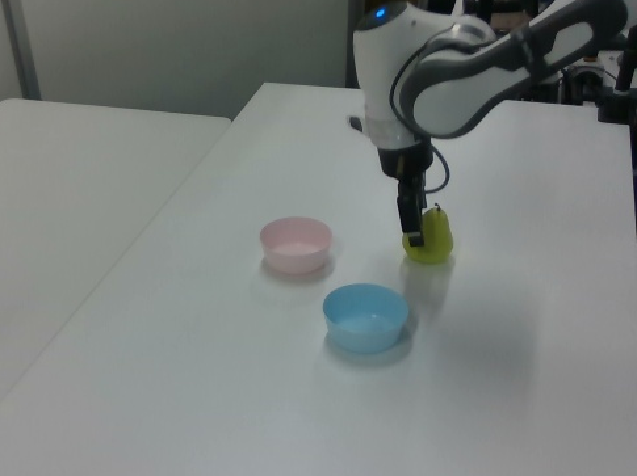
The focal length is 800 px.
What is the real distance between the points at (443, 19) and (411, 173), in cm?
21.6
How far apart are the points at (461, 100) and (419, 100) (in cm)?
4.8
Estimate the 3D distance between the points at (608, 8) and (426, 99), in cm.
20.6
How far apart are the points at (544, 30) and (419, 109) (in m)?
0.16
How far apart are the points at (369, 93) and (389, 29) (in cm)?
9.4
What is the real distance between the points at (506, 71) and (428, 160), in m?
0.24
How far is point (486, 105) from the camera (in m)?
0.94
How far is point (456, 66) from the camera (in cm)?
92.4
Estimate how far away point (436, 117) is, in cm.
95.1
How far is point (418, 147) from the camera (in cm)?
111.2
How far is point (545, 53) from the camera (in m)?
0.88
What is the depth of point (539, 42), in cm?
87.6
